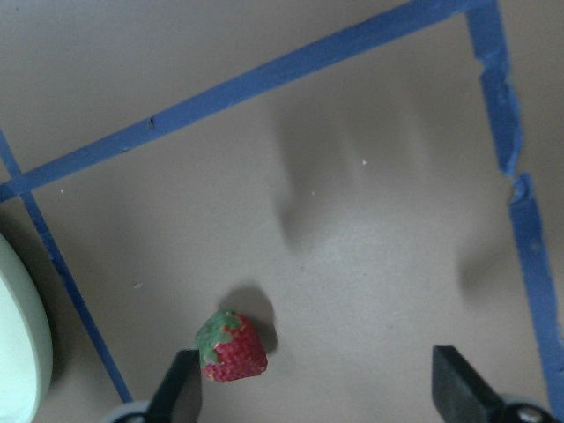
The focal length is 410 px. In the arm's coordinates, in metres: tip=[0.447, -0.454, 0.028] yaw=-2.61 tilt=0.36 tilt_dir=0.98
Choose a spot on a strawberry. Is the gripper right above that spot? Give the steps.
Strawberry: pixel (227, 341)
Spot straight below the gripper: (332, 319)
Gap right in the picture ≈ -0.046 m
Gap up in the picture ≈ -0.010 m
Picture right, in the arm's axes = (cos(yaw), sin(yaw)) = (cos(-2.61), sin(-2.61)) = (-0.862, -0.507)
Picture up, in the arm's axes = (-sin(yaw), cos(yaw)) = (0.507, -0.862)
Move = gap right * picture right + gap up * picture up = -0.046 * (-0.862, -0.507) + (-0.010) * (0.507, -0.862) = (0.035, 0.032) m
Target = tip + move = (0.447, -0.454) + (0.035, 0.032) = (0.482, -0.422) m
Length of the move = sqrt(0.035^2 + 0.032^2) = 0.047 m
Lined up (within 0.02 m)? 0.047 >= 0.02, so no
